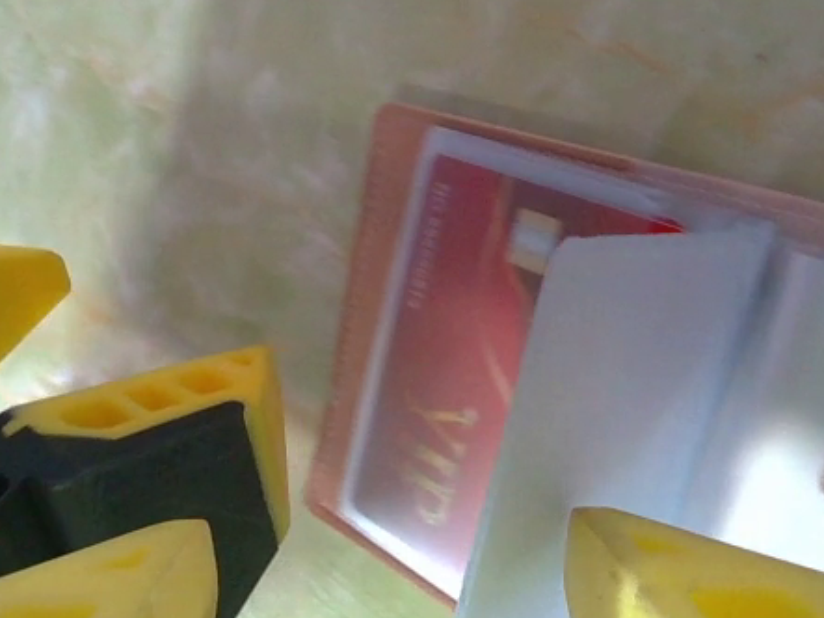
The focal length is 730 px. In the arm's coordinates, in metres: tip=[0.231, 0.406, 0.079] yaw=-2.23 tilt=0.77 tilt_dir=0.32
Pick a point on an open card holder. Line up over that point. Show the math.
Open card holder: pixel (374, 282)
Where the gripper would land: (466, 504)
Error right in the picture: about -0.053 m
Error up in the picture: about 0.030 m
Picture right, in the arm's axes = (cos(yaw), sin(yaw)) = (cos(-2.23), sin(-2.23)) = (-0.612, -0.790)
Picture up, in the arm's axes = (-sin(yaw), cos(yaw)) = (0.790, -0.612)
Move = error right * picture right + error up * picture up = -0.053 * (-0.612, -0.790) + 0.030 * (0.790, -0.612) = (0.056, 0.024) m
New position = tip + move = (0.231, 0.406) + (0.056, 0.024) = (0.287, 0.430) m
Distance to move = sqrt(0.056^2 + 0.024^2) = 0.061 m
Lined up before the move (within 0.02 m)? 0.061 >= 0.02, so no
